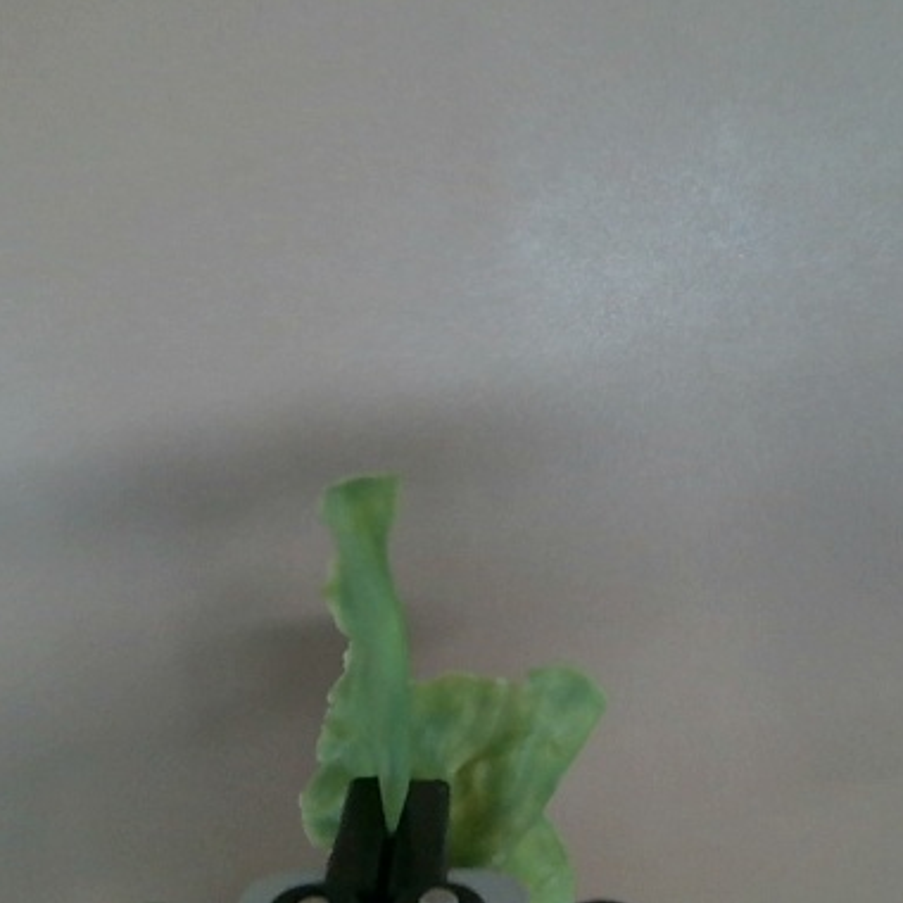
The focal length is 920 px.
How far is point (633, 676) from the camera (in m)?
0.317
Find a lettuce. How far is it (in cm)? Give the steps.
Pixel: (497, 737)
Endpoints: (331, 692), (601, 710)
Size in pixels = √((601 − 331)² + (710 − 692)²) = 271 px
Real size ≈ 4.9 cm
Distance from the camera = focal length × real size ÷ size in pixels = 920 × 4.9 ÷ 271 = 16.6 cm
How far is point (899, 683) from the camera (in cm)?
31.4
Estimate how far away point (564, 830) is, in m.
0.324
